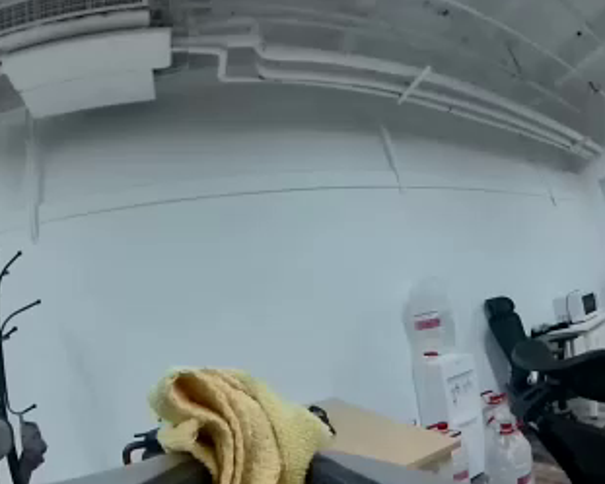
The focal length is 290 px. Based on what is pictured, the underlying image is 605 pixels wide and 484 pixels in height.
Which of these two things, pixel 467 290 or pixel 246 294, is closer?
pixel 246 294

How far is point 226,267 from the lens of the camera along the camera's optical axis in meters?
1.86

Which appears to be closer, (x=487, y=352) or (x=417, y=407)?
(x=417, y=407)

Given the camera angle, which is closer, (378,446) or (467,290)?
(378,446)

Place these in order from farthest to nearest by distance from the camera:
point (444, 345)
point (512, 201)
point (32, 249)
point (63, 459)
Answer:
point (512, 201) > point (444, 345) > point (32, 249) > point (63, 459)

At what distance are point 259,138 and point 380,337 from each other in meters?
1.76

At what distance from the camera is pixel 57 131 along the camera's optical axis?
1.83 metres

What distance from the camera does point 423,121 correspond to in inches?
122.94

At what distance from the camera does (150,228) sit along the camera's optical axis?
1.79 metres

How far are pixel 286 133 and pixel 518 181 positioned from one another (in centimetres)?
302.3

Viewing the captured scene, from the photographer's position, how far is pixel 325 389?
5.871 ft

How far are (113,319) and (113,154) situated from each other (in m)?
1.21

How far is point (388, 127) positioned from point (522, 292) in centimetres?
216.4

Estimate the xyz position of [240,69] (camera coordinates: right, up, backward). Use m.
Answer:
(-0.408, 1.260, -2.023)

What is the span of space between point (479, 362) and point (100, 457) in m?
2.98

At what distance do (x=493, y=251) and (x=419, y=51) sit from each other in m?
2.30

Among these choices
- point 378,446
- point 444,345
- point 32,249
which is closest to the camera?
point 378,446

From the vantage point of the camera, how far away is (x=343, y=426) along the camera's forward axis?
1.14 metres

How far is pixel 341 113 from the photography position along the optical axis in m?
2.74

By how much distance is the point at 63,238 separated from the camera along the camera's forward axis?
5.155 ft

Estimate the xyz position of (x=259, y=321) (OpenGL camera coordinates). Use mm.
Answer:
(-265, -501, -1804)

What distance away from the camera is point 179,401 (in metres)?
0.08

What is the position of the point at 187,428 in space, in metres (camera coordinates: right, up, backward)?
(-0.036, -0.060, -0.079)
